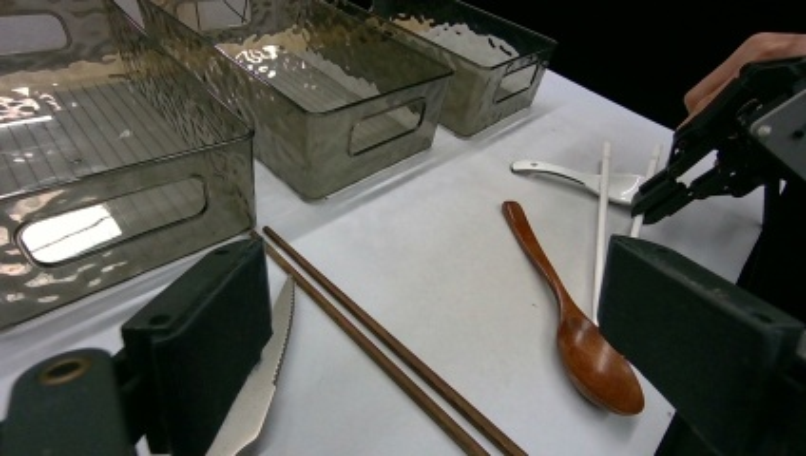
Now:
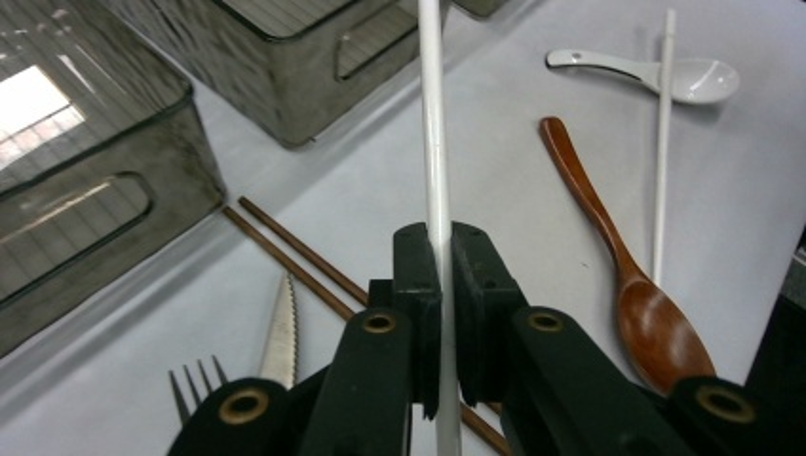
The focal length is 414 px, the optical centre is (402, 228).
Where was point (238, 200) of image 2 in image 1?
[263, 228]
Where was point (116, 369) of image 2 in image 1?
hidden
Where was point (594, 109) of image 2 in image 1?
[547, 201]
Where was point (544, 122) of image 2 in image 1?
[506, 204]
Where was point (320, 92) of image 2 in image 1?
[336, 159]
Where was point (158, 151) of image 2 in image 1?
[223, 167]
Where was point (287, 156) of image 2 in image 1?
[305, 206]
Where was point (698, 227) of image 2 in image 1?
hidden
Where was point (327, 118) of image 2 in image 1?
[339, 183]
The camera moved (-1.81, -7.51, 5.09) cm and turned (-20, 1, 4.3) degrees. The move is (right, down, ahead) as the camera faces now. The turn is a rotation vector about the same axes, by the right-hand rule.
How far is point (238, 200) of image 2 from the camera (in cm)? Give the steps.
Same point in image 1: (263, 228)
Lens distortion: small
Without the rotation = (263, 228) rotated by (20, -1, -4.3) degrees = (241, 89)
Disparity in y = 89 - 200 = -111 px
Pixels from centre = 89 - 228 = -139 px
Depth = (focal length · move down - pixels from centre · move ahead) / disparity = (414 · (-7.51) - (-139) · 5.09) / (-111) = (-3109.14 - (-707.51)) / (-111) = -2401.63 / (-111) = 21.6 cm
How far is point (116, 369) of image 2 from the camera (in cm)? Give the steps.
Same point in image 1: hidden, so can't triangulate
Depth ≈ 17.6 cm
